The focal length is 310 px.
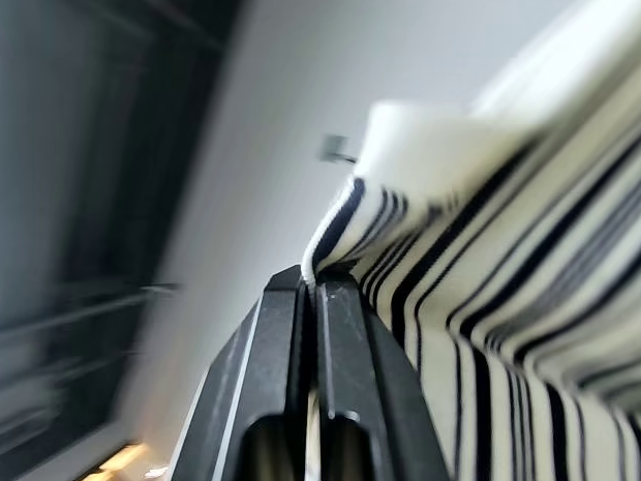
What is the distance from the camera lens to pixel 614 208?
4.42 inches

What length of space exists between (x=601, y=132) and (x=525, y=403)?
100 millimetres

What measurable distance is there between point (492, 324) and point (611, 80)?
92 mm

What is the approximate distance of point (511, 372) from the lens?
11.5 cm

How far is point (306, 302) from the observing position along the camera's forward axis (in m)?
0.073

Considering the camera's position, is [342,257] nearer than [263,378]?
No

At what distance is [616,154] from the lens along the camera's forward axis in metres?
0.111

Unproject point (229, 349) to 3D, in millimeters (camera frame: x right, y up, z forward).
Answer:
(-18, -22, 61)

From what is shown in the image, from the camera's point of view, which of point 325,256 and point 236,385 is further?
point 325,256

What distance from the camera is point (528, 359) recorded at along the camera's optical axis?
0.385 feet

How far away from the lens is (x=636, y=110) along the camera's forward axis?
109 millimetres

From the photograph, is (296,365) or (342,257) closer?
(296,365)

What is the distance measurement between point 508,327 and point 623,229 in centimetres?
5.5

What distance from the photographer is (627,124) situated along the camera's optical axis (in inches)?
4.31

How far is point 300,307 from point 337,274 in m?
0.013

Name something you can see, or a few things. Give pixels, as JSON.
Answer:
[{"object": "T-shirt", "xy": [507, 293]}]

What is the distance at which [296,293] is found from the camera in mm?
73

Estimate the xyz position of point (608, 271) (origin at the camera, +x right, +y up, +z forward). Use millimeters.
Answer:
(105, -11, 113)
